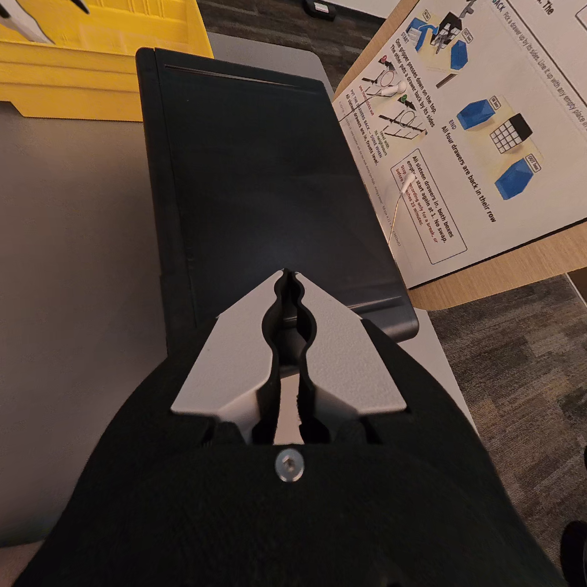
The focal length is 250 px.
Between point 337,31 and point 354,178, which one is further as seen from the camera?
point 337,31

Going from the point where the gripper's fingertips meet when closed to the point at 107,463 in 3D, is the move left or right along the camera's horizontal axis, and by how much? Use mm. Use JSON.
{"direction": "left", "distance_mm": 39}

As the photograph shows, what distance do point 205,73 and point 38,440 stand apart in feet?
1.257

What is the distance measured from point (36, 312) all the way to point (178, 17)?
555mm

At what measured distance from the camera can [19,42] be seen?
11.26 inches

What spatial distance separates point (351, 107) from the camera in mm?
326

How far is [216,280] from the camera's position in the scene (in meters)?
0.142

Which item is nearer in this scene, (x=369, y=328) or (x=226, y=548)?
(x=226, y=548)

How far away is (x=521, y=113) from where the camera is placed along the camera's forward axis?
204 mm

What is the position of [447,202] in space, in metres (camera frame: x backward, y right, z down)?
(-0.249, 0.155, -0.092)

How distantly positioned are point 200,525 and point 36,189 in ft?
1.569

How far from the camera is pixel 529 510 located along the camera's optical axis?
115.1 cm

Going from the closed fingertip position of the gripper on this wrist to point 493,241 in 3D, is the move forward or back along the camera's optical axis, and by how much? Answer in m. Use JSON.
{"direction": "forward", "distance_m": 0.069}

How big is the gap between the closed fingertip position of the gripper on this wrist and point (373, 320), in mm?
65

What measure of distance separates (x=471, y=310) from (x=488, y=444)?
70.2 centimetres

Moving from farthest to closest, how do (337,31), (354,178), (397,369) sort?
(337,31) > (354,178) > (397,369)

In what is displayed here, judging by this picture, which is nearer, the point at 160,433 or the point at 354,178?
the point at 160,433

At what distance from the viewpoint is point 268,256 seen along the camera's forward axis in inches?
6.20

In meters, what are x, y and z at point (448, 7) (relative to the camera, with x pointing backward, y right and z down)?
(-0.241, 0.152, -0.280)

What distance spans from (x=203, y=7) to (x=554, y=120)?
262.0cm

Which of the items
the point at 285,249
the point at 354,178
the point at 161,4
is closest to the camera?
the point at 285,249

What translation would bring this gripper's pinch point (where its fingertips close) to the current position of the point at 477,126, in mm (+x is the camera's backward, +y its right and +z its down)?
(-74, 171, -141)

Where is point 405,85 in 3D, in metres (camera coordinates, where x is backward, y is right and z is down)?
(-0.275, 0.125, -0.233)

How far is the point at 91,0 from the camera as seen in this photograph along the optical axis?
399 mm

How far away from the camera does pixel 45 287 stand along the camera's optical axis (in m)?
0.299

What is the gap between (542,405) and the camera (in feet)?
4.539

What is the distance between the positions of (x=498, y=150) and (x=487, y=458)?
267mm
